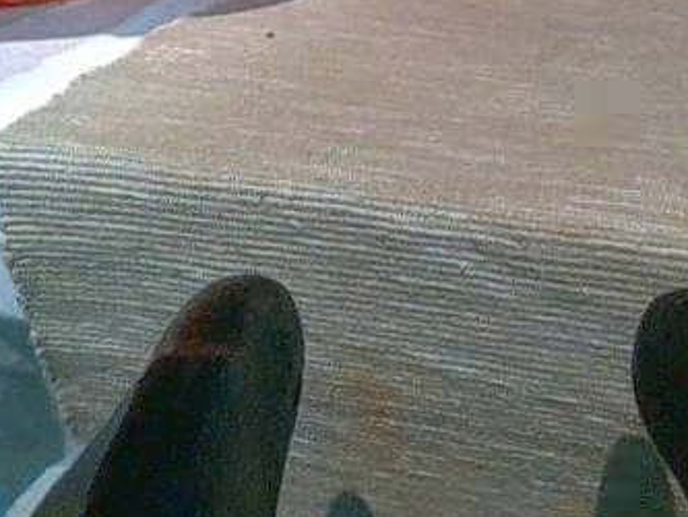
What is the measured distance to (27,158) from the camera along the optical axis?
0.142 metres

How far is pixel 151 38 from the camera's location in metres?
0.198

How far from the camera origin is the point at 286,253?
0.133 m

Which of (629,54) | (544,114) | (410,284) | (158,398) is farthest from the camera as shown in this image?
(629,54)

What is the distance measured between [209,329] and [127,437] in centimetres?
1.9

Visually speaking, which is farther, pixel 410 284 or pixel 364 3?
pixel 364 3

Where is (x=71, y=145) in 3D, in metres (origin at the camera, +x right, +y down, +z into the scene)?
(-0.045, -0.019, 0.143)

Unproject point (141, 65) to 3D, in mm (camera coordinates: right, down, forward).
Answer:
(-42, -41, 181)

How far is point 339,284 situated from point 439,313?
0.053 feet

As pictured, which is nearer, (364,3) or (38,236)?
(38,236)

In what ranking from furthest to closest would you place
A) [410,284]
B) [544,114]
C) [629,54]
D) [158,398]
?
[629,54]
[544,114]
[410,284]
[158,398]

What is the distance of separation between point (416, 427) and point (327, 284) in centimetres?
3.1

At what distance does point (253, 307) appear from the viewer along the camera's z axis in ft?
0.306

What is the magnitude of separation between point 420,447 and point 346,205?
0.046m

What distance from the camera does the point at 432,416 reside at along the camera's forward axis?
5.52 inches

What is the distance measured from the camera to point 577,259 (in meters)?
0.120

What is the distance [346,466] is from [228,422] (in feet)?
0.280

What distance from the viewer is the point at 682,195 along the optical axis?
13.0cm

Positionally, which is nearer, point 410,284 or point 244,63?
point 410,284

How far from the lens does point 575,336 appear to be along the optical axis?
12.4cm

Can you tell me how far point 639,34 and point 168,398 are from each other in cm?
18.8

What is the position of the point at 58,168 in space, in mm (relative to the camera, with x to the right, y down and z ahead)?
(-46, -15, 140)

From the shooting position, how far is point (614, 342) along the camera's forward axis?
0.123 meters
